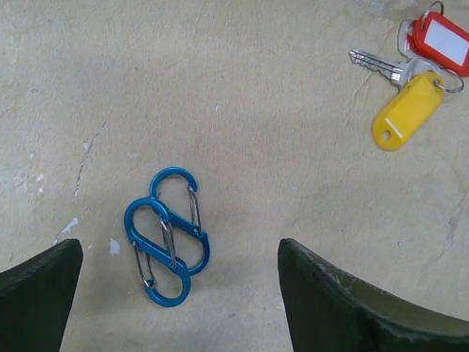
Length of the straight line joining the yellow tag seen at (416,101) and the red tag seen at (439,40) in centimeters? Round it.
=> 4 cm
